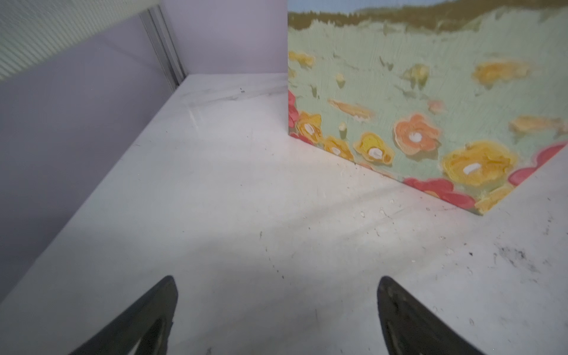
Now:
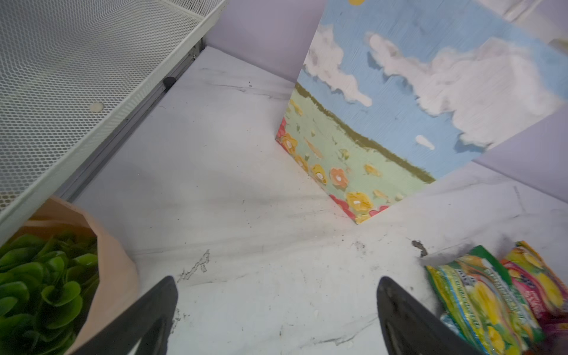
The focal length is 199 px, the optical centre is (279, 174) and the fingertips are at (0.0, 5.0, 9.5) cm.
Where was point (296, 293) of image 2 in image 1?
out of view
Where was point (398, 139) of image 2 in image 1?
out of view
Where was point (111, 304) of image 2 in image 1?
out of view
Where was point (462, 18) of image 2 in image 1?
out of view
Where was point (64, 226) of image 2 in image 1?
out of view
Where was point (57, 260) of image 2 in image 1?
out of view
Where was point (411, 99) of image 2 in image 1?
out of view
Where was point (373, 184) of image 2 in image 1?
[509, 107]
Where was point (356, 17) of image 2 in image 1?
out of view
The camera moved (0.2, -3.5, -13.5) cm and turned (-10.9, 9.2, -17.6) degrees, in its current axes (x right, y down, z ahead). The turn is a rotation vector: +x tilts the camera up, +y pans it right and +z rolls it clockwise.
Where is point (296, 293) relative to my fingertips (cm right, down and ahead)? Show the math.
Match in image 1: out of view, so can't triangulate
Estimated depth ≈ 27.6 cm
Right of the camera ≈ 2.4 cm
Down from the camera ≈ 15.4 cm
Offset = (right, down, depth) - fingertips = (2.4, 15.4, 27.6) - (0.0, 5.0, 9.5) = (2.4, 10.4, 18.1) cm
Is that point where the fingertips would close? no
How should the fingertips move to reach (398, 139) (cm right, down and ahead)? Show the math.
Match in image 1: out of view, so can't triangulate
Estimated depth ≈ 21.7 cm
Right of the camera ≈ 13.0 cm
Down from the camera ≈ -3.6 cm
Offset = (right, down, depth) - fingertips = (13.0, -3.6, 21.7) - (0.0, 5.0, 9.5) = (13.0, -8.6, 12.2) cm
Is that point where the fingertips would close? no
